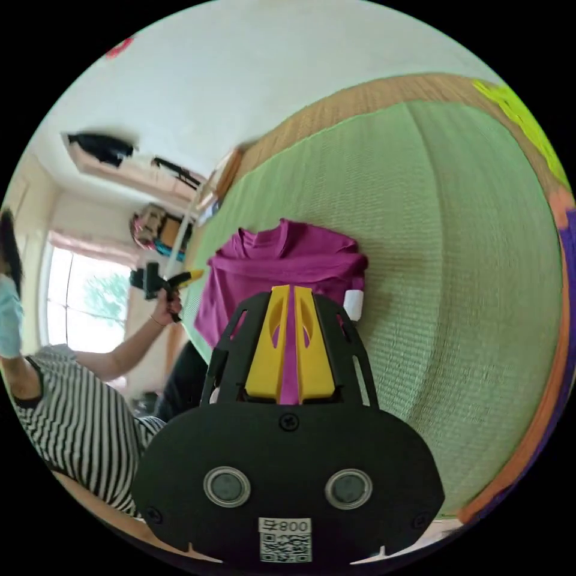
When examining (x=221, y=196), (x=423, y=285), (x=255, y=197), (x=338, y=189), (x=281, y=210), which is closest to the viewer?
(x=423, y=285)

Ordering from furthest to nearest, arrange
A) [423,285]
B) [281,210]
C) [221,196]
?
[221,196] > [281,210] > [423,285]

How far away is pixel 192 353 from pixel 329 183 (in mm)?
719

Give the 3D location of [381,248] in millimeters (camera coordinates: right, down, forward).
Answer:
(157, -76, 238)

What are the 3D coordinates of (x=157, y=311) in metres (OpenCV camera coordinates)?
(-0.405, 0.049, 0.443)

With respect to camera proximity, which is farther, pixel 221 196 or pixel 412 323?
pixel 221 196

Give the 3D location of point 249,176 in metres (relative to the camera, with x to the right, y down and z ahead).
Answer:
(-0.160, -0.546, 0.650)

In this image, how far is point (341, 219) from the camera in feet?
0.988

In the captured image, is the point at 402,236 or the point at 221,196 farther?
the point at 221,196

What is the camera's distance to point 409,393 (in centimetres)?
16.7

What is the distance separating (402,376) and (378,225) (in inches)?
9.45

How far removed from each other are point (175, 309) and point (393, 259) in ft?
1.881

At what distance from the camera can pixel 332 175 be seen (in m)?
0.334

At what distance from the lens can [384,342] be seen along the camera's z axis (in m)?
0.210

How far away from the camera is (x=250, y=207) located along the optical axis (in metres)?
0.565

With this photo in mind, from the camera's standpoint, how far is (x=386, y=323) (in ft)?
0.703

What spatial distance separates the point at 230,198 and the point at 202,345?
0.699 meters

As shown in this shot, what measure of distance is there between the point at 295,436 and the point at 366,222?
31.5cm

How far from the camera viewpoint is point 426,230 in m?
0.188

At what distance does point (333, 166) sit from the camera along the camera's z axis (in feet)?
1.100

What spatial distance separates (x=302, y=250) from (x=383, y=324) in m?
0.210

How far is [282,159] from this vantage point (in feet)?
1.647

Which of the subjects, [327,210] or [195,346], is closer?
[327,210]
